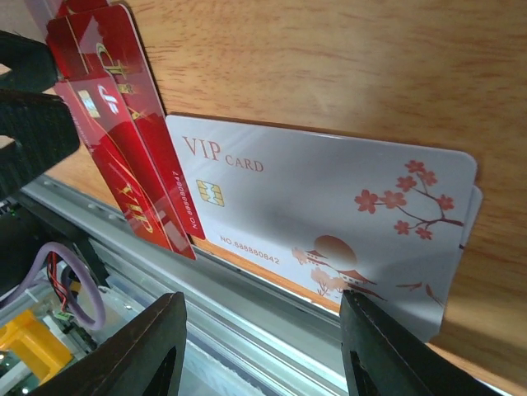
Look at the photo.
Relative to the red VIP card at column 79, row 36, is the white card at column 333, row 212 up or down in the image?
down
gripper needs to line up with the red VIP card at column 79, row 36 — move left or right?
left
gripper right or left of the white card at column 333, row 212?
left
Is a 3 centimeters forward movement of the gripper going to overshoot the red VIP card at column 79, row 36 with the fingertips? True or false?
false
